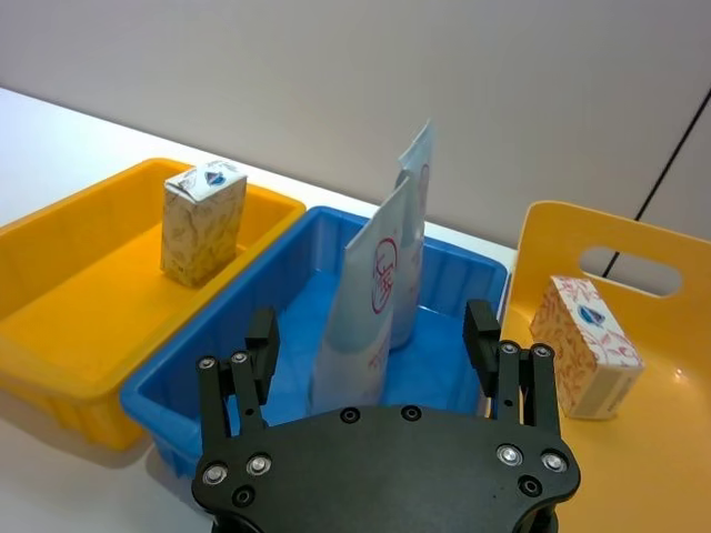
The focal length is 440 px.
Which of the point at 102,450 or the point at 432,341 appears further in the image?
the point at 432,341

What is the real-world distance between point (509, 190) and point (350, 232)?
0.659 ft

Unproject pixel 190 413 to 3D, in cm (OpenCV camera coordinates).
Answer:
(-10.1, 9.0, 26.2)

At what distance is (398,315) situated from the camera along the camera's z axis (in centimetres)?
30.8

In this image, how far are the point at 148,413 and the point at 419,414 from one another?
14.5 centimetres

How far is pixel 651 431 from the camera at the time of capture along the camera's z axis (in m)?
0.319

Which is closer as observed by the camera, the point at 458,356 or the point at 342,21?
the point at 458,356

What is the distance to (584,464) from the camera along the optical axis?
290 millimetres

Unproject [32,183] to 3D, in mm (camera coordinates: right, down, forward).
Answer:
(-343, -85, 457)

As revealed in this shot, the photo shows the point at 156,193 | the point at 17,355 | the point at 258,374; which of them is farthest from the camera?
the point at 156,193

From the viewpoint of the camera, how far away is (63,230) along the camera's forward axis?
12.78 inches

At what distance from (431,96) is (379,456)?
408 millimetres

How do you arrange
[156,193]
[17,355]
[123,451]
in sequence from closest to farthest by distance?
[17,355], [123,451], [156,193]

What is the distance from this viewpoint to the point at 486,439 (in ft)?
0.351

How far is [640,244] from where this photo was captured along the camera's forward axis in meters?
0.336

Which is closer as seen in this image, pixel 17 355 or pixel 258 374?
pixel 258 374

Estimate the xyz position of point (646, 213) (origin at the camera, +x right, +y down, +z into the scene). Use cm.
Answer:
(28.6, -5.0, 43.0)

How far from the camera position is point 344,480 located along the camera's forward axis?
0.098 metres

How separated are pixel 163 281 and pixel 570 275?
1.117 feet

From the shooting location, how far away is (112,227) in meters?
0.362

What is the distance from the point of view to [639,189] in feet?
1.367

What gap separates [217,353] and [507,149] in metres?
0.343

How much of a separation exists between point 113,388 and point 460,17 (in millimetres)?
397
